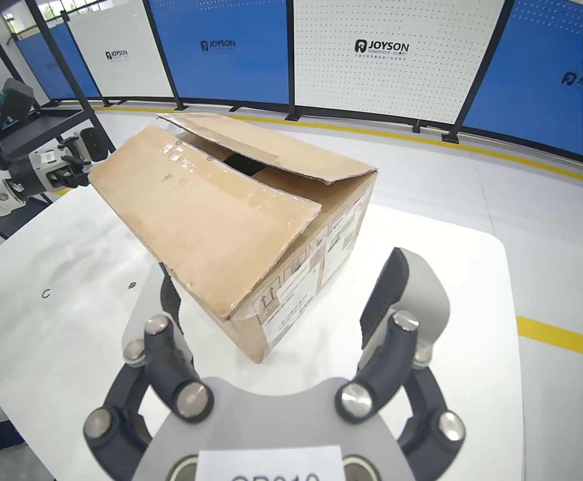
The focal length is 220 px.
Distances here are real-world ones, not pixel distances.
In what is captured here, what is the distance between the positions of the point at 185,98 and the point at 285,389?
3.202 metres

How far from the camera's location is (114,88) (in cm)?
260.9

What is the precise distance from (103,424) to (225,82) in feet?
9.461

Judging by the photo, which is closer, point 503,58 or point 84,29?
point 503,58

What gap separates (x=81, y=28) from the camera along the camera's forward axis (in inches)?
83.20

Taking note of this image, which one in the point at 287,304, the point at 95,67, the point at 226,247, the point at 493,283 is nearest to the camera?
the point at 226,247

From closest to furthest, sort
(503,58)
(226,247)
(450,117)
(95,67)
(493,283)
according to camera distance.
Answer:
1. (226,247)
2. (493,283)
3. (503,58)
4. (450,117)
5. (95,67)

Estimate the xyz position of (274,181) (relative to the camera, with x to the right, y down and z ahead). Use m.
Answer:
(-0.013, -0.071, 0.257)

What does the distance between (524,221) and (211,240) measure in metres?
1.933

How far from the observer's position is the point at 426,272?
0.084 meters

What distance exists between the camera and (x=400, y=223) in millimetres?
424

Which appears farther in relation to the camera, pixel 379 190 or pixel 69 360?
pixel 379 190

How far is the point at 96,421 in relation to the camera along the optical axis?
6.2 cm

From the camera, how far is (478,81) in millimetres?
1571

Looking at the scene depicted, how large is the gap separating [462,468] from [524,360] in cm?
111.4

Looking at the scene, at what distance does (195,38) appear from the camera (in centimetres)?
200.8

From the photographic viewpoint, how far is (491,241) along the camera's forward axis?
1.289ft

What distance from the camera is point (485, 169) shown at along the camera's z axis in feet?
5.351

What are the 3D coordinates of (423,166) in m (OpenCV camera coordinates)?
(1.069, -0.593, 1.661)

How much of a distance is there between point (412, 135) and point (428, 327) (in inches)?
94.85

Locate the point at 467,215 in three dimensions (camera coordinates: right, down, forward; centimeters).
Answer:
(113.7, -17.8, 133.8)

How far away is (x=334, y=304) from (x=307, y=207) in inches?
7.58

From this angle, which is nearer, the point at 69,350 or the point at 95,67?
the point at 69,350
